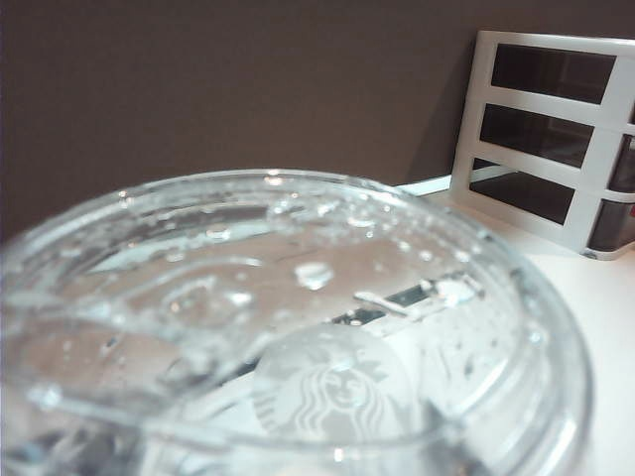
Query: Of the point at [96, 436] and the point at [381, 150], which sits deeper in the scene?
Result: the point at [381, 150]
Query: As seen in the photo, which lies farther from the camera: the point at [227, 374] or the point at [448, 63]?
Result: the point at [448, 63]
Query: Depth estimate for the point at [68, 32], please.
Result: approximately 9 in
Query: How far from the camera would you say the point at [542, 204] is?
Result: approximately 15 in
Query: I want to know how far the point at [558, 392] is from the point at [542, 204].
Result: approximately 8 in
Query: Find the depth of the point at [558, 392].
Result: approximately 9 in
